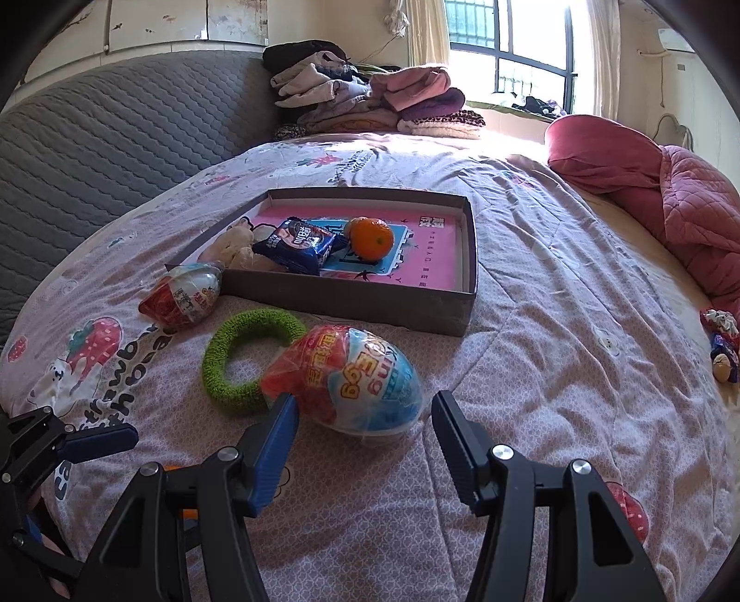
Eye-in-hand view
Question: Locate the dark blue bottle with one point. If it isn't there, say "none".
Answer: none

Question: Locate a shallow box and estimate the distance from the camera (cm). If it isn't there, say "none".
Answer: 393,303, 19.8 cm

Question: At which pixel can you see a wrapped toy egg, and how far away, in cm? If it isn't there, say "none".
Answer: 356,377, 11.5 cm

